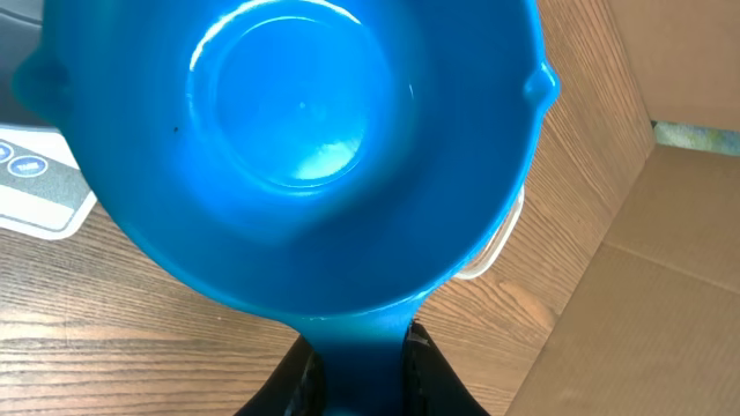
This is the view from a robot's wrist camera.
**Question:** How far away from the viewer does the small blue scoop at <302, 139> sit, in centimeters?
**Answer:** Approximately 11cm.

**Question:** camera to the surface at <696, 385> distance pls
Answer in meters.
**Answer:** Approximately 0.56m.

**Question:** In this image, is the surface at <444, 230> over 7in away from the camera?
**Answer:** No.

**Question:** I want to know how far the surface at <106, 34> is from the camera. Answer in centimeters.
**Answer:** Approximately 6cm.

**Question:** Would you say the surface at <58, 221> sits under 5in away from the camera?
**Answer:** No.

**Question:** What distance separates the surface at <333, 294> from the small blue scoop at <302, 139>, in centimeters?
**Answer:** Approximately 5cm.

